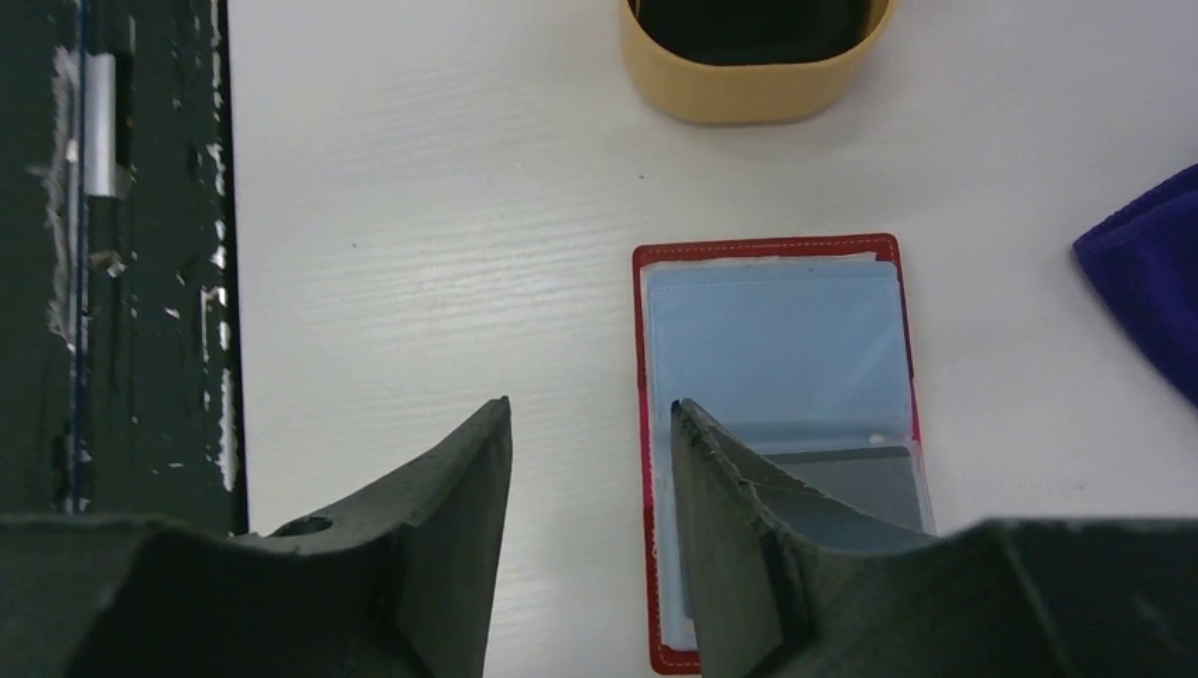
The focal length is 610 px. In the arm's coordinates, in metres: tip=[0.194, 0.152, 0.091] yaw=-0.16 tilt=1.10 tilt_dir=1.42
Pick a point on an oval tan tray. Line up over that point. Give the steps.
Oval tan tray: at (772, 92)
Spot straight below the gripper: (596, 432)
Gap right in the picture: about 0.067 m
Gap up in the picture: about 0.124 m
Picture right, in the arm's axes = (cos(yaw), sin(yaw)) = (cos(-0.16), sin(-0.16)) = (0.987, -0.159)
Picture up, in the arm's axes = (-sin(yaw), cos(yaw)) = (0.159, 0.987)
Move = gap right * picture right + gap up * picture up = 0.067 * (0.987, -0.159) + 0.124 * (0.159, 0.987) = (0.086, 0.112) m
Goal = tip + move = (0.194, 0.152) + (0.086, 0.112) = (0.280, 0.264) m
Distance to move = sqrt(0.086^2 + 0.112^2) = 0.141 m
Lined up to begin with (within 0.02 m)? 0.141 >= 0.02, so no
